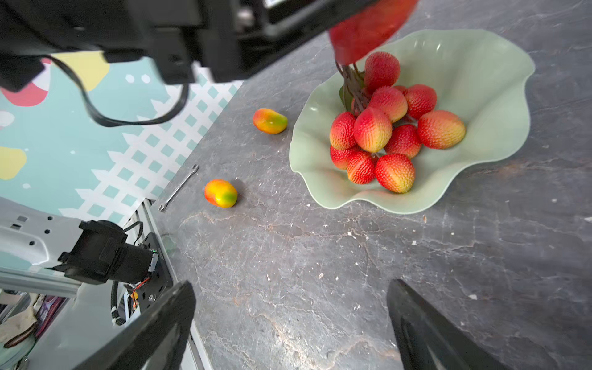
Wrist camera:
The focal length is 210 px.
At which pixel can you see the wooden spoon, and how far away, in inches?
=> I can't spot any wooden spoon.
